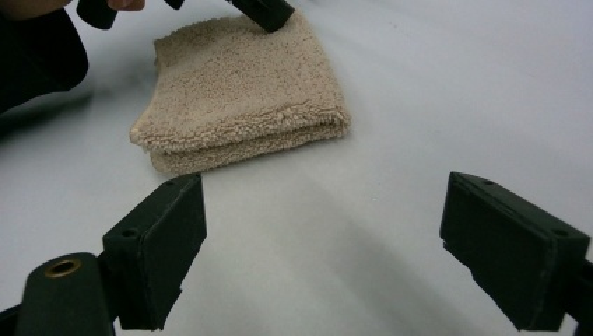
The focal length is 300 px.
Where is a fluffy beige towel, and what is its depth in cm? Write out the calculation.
Position in the image: (248, 101)
Opposite edges: (144, 111), (330, 64)
Size in pixels = √((330 - 144)² + (111 - 64)²) = 192 px
Physical size ≈ 12.2 cm
Distance = focal length · physical size / size in pixels = 300 · 12.2 / 192 = 19.1 cm
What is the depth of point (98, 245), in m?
0.170
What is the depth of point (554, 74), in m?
0.193
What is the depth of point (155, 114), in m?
0.187
